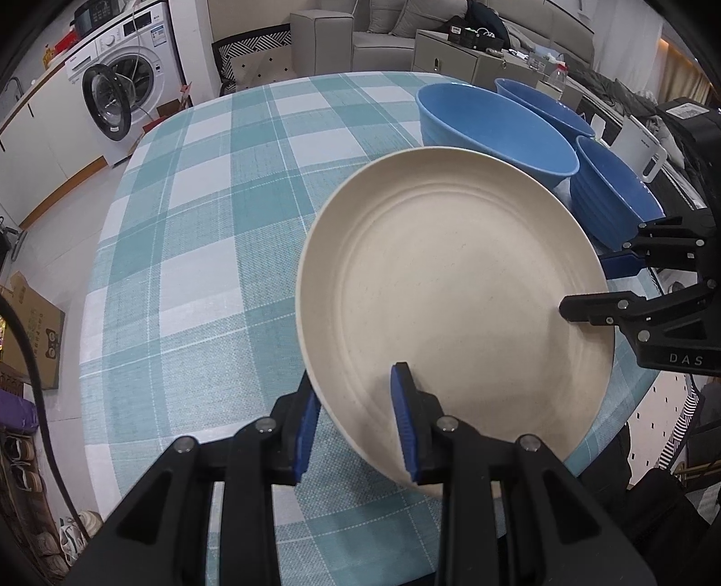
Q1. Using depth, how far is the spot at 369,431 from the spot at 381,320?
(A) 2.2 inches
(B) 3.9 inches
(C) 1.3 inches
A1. A

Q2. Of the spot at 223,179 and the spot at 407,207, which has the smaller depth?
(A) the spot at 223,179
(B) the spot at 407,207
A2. B

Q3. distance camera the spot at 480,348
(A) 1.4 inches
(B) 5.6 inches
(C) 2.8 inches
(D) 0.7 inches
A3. B

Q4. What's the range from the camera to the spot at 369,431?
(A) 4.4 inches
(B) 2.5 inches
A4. A

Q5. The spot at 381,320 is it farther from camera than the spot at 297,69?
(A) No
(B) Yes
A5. A

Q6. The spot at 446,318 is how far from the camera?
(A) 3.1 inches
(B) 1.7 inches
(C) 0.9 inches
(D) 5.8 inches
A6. D

